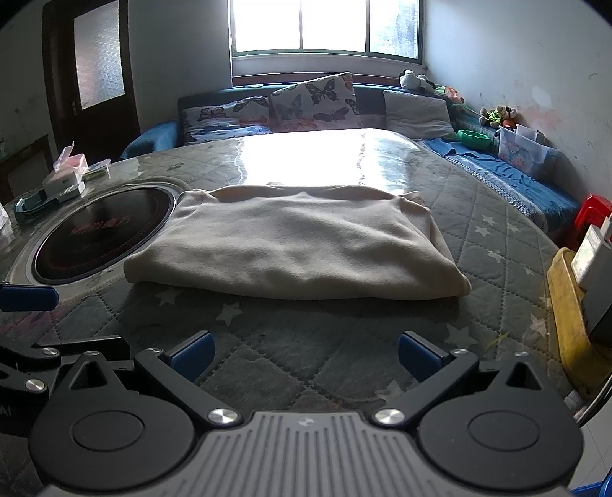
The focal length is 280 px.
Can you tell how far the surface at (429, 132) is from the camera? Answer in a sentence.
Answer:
The surface at (429, 132) lies at roughly 73.8in from the camera.
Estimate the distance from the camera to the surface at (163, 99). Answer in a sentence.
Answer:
The depth at the surface at (163, 99) is 66.2in.
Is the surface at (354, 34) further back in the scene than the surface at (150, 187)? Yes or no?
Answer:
yes
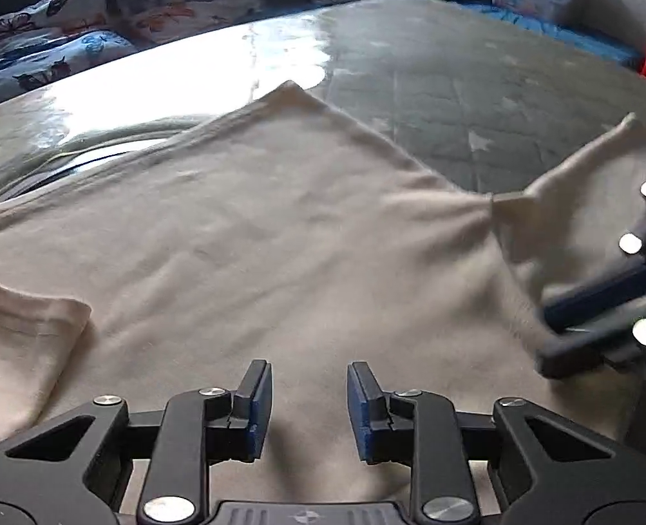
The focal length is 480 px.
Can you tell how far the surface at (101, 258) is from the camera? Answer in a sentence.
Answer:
The surface at (101, 258) lies at roughly 9.3in from the camera.
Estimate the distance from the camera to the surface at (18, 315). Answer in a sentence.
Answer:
The depth at the surface at (18, 315) is 7.8in.
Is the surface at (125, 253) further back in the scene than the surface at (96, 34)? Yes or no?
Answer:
no
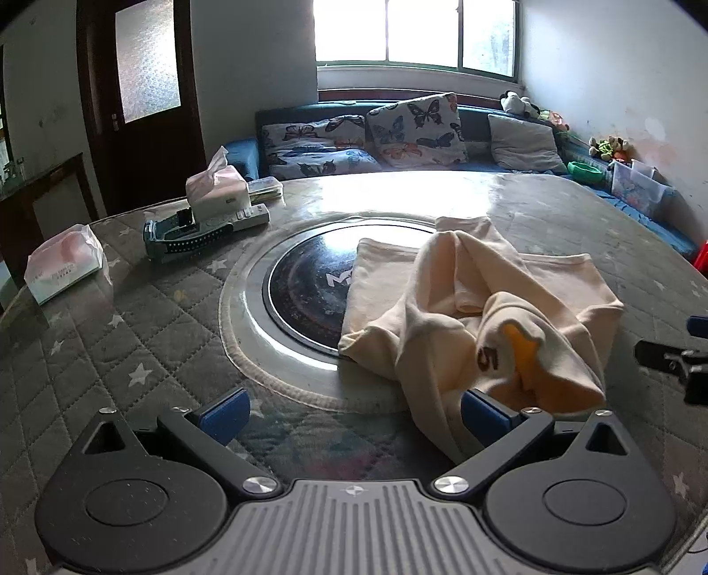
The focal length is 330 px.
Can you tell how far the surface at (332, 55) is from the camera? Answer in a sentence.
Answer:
The surface at (332, 55) lies at roughly 84.1in from the camera.
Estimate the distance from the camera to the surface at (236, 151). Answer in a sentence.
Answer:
The depth at the surface at (236, 151) is 56.3in.
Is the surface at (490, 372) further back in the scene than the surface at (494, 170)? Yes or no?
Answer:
no
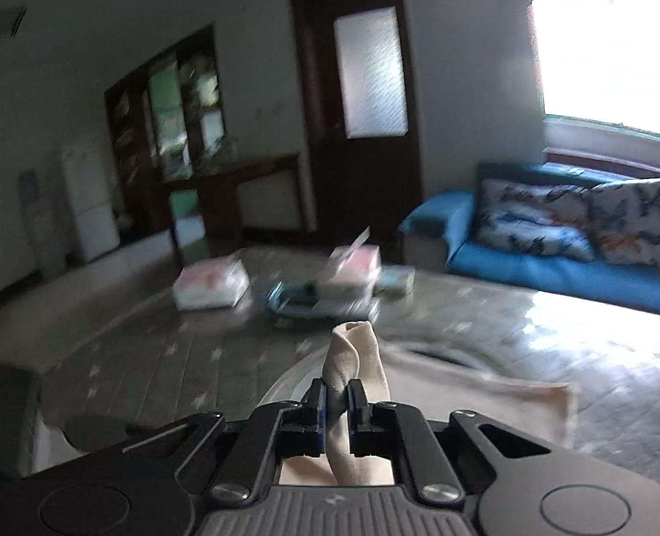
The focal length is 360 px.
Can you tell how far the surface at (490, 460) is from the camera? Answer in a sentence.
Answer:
The surface at (490, 460) lies at roughly 2.4in from the camera.
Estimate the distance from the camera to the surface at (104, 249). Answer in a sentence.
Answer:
The depth at the surface at (104, 249) is 144.7in.
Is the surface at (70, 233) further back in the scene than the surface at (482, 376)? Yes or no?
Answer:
yes
